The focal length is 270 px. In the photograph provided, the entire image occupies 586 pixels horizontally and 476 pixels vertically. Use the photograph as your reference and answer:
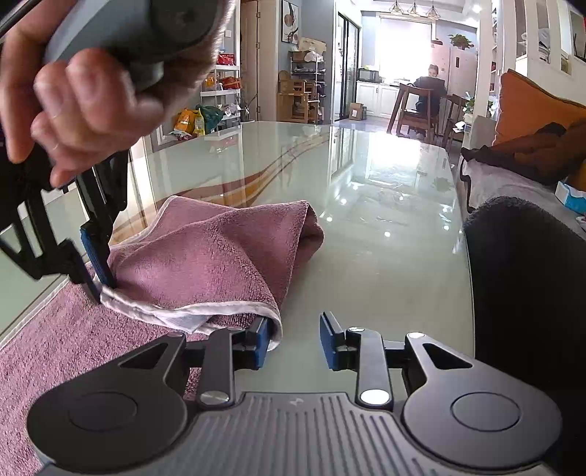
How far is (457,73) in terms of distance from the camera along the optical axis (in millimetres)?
3190

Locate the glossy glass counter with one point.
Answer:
(385, 227)

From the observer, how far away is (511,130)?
93.5cm

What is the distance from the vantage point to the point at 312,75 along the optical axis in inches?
132.64

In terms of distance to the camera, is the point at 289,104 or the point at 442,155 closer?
the point at 442,155

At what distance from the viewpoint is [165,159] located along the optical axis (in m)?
0.536

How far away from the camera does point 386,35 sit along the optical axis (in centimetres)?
360.6

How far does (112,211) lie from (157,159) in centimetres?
44.5

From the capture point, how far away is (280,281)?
7.83 inches

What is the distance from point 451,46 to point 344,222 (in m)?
5.051

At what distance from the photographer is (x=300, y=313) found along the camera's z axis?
0.645 feet

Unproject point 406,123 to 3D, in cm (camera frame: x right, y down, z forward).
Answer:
(144.7, -169.0, 310.6)

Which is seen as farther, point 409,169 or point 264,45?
point 264,45

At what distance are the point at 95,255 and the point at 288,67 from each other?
4.040 meters

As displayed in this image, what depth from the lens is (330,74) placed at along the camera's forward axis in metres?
3.538

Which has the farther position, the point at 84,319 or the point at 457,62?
the point at 457,62

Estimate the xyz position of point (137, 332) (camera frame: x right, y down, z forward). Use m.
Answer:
(-0.112, 0.057, 0.167)

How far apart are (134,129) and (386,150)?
616 millimetres
